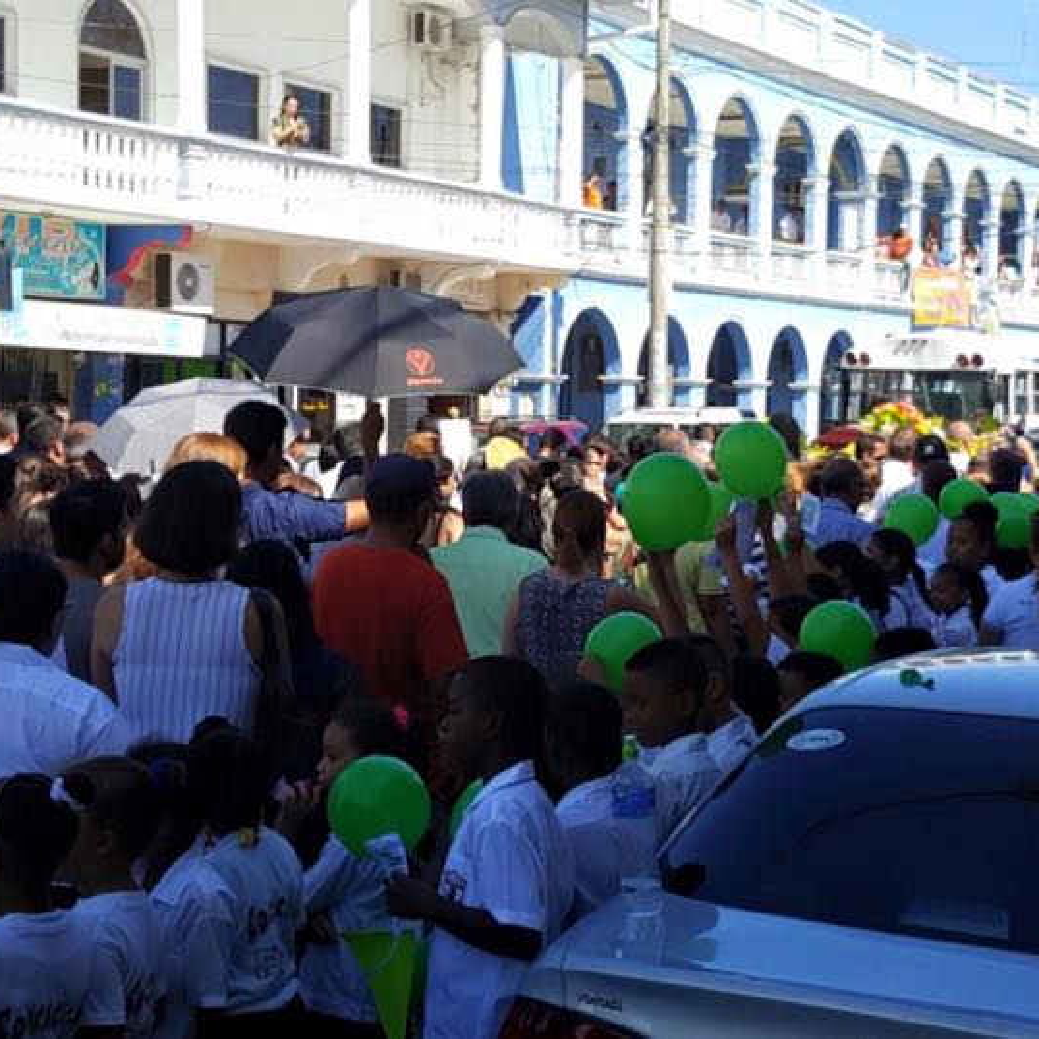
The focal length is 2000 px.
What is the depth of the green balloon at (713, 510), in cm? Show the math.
Edges: (714, 480), (697, 541)
Physical size ≈ 25.9 cm
Apparent size = sqrt((714 - 697)^2 + (541 - 480)^2) = 63 px
Depth = focal length * physical size / apparent size = 2000 * 25.9 / 63 = 822.2 cm
